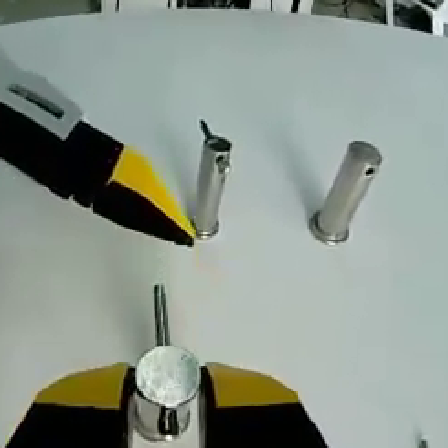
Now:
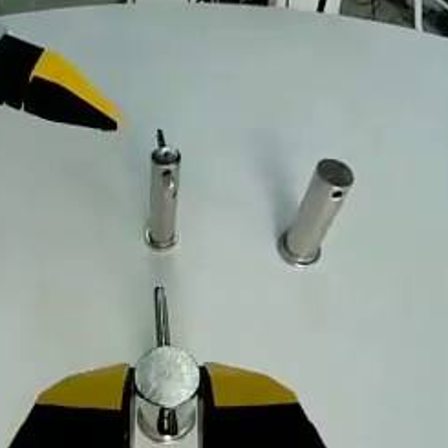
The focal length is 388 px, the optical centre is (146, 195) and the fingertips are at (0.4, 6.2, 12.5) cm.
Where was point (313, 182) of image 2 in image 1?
[345, 162]
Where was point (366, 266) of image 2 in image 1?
[389, 241]
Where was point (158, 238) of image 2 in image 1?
[200, 226]
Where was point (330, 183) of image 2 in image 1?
[363, 161]
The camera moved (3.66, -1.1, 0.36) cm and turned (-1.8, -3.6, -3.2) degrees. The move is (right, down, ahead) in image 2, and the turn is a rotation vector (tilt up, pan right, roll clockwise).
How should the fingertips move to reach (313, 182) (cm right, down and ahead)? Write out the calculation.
Match in image 1: (345, 162)
Lens distortion: too large to triangulate
Depth by eye ~ 17.3 cm
Right of the camera ~ 8.0 cm
Down from the camera ~ -0.6 cm
Offset = (right, down, depth) - fingertips = (8.0, -0.6, 17.3) - (0.4, 6.2, 12.5) = (7.6, -6.8, 4.8) cm
If I closed now, would that point be between the fingertips? no
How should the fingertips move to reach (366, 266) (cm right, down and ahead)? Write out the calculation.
Match in image 1: (389, 241)
Lens distortion: too large to triangulate
Depth by eye ~ 20.5 cm
Right of the camera ~ 13.3 cm
Down from the camera ~ 4.3 cm
Offset = (right, down, depth) - fingertips = (13.3, 4.3, 20.5) - (0.4, 6.2, 12.5) = (12.9, -1.9, 8.0) cm
If I closed now, would that point be between the fingertips? no
